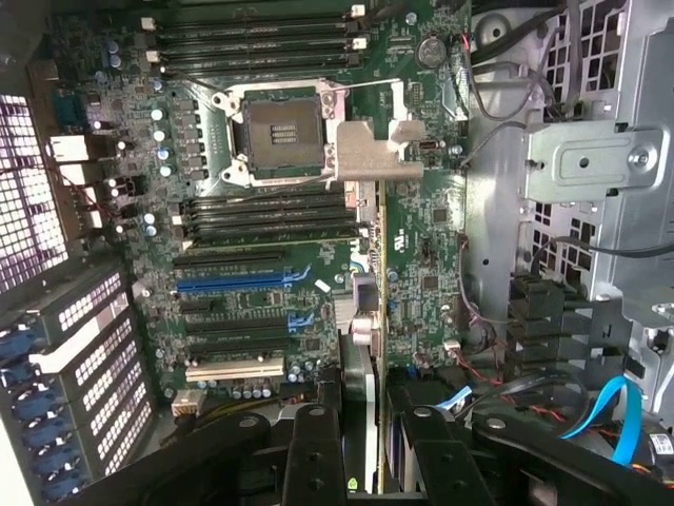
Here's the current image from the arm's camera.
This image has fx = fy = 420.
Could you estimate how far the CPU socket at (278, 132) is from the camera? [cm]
About 31.6cm
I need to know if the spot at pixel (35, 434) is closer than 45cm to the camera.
Yes
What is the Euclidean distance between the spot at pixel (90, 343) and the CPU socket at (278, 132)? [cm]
About 20.3cm
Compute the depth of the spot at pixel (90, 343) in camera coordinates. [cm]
About 28.7cm
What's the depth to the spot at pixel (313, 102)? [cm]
About 31.1cm
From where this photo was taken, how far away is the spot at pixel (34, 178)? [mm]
About 272mm
